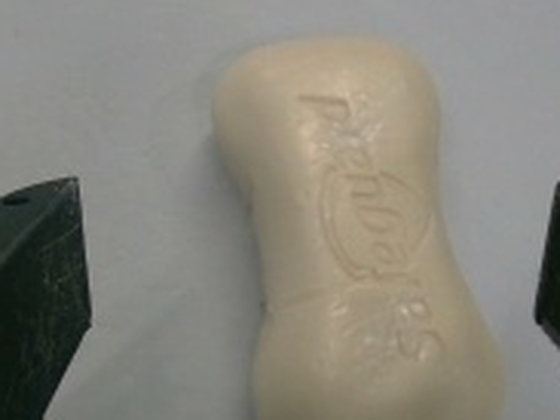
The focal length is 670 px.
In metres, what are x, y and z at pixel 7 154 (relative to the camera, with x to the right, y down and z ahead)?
(-0.065, -0.013, 0.157)

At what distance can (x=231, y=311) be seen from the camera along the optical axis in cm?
15.3

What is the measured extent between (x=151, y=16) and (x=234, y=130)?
1.94 inches

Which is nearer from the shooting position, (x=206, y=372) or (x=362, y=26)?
(x=206, y=372)

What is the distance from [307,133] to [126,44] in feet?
0.204

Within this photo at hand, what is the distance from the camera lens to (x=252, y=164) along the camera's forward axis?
0.141 meters

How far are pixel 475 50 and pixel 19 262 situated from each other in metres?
0.142

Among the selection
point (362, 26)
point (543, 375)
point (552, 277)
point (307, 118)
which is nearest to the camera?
point (552, 277)

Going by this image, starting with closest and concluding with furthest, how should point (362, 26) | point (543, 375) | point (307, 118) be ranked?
point (307, 118), point (543, 375), point (362, 26)

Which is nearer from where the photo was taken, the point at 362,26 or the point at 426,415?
the point at 426,415

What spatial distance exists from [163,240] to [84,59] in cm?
5.1

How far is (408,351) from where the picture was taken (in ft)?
0.405

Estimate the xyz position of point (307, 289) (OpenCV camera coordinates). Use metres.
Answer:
(0.005, 0.015, 0.128)

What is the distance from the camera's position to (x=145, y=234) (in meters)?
0.156

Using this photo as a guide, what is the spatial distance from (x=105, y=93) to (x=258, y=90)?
45mm

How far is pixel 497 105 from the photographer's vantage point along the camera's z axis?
18.0 centimetres

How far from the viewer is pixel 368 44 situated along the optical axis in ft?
0.483

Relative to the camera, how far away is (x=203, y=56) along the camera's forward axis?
0.173 meters

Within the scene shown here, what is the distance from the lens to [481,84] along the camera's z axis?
0.595 ft

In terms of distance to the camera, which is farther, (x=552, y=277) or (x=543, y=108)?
(x=543, y=108)

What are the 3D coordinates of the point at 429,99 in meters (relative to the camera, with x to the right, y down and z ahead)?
(0.033, -0.024, 0.146)

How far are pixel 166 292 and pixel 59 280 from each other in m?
0.057

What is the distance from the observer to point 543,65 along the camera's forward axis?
186mm
